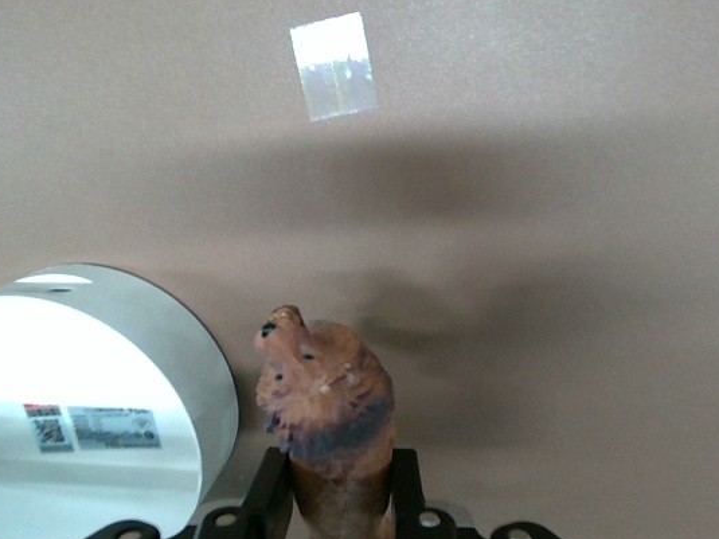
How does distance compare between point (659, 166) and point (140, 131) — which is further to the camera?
point (140, 131)

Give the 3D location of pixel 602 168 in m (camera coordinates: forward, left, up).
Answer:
(0.168, -0.079, 0.033)

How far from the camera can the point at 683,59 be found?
15.5 centimetres

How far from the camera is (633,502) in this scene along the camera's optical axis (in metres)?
0.203

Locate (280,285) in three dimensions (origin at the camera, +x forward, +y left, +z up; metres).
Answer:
(0.195, 0.029, -0.006)

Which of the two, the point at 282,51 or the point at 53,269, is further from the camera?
the point at 53,269

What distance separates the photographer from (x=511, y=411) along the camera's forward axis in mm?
198

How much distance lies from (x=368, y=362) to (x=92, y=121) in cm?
13.1

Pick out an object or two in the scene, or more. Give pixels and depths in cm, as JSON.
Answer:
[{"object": "reddish-brown lion statue", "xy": [328, 385], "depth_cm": 13.7}]

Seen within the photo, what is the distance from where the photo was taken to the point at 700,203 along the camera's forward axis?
0.166 m

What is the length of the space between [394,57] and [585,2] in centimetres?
5.9

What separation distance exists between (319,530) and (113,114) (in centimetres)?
15.4

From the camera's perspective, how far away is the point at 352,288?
0.192 metres

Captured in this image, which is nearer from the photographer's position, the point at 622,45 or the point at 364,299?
the point at 622,45

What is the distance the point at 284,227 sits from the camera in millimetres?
188

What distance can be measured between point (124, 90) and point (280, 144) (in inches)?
2.24

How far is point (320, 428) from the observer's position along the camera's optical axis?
134mm

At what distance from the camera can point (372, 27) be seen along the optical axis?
0.540 ft
